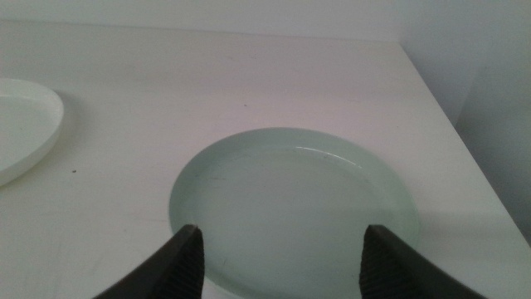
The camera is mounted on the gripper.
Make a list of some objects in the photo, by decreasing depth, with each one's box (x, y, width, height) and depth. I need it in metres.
1. white plate: [0, 79, 64, 106], 0.392 m
2. white plate: [169, 128, 250, 170], 0.302 m

